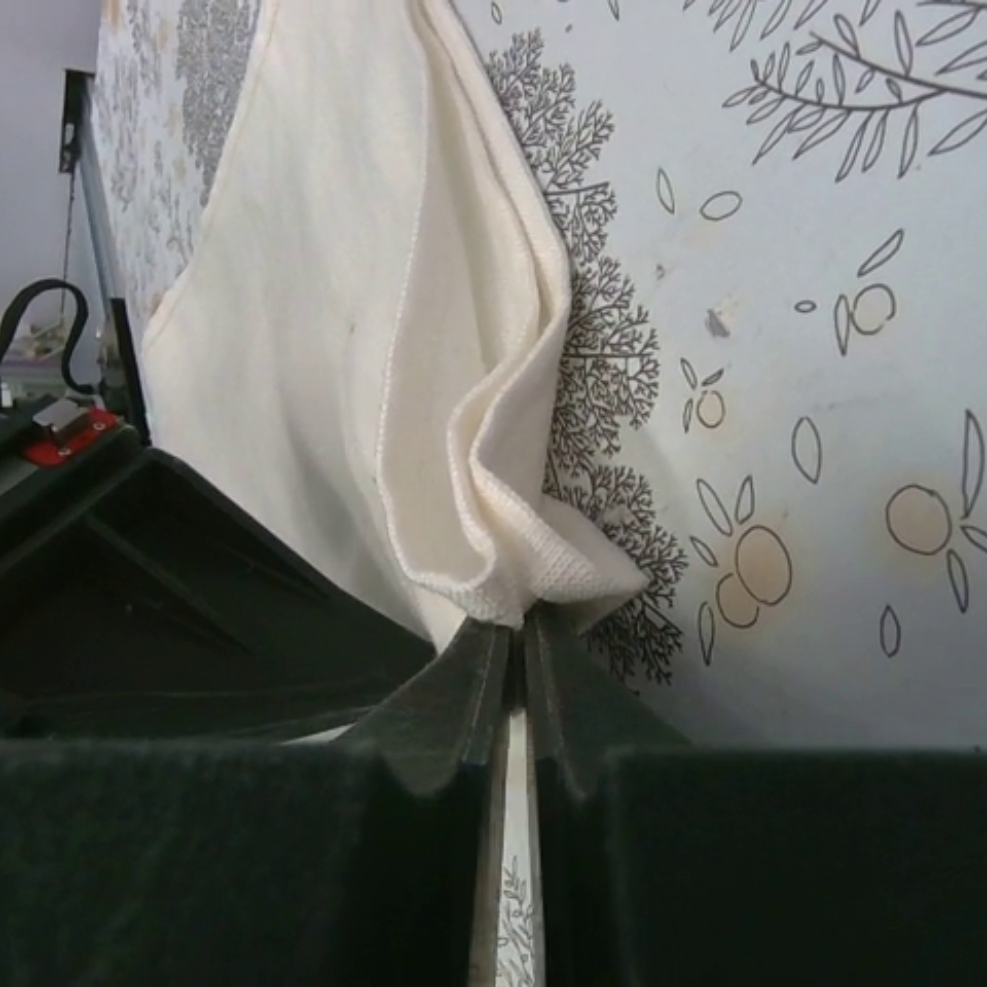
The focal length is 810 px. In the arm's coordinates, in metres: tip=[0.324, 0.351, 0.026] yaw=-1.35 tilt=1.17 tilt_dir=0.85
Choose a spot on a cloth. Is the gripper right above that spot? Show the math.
Cloth: pixel (354, 344)
Spot straight below the gripper: (554, 602)
Offset right in the picture ≈ -0.078 m
Offset up in the picture ≈ 0.059 m
Picture right, in the arm's axes = (cos(yaw), sin(yaw)) = (cos(-1.35), sin(-1.35)) = (0.219, -0.976)
Picture up, in the arm's axes = (-sin(yaw), cos(yaw)) = (0.976, 0.219)
Move = offset right × picture right + offset up × picture up = -0.078 × (0.219, -0.976) + 0.059 × (0.976, 0.219) = (0.041, 0.089) m
Target = tip + move = (0.324, 0.351) + (0.041, 0.089) = (0.365, 0.440) m
Length of the move = √(0.041² + 0.089²) = 0.098 m
Lined up (within 0.02 m)? 0.098 ≥ 0.02, so no
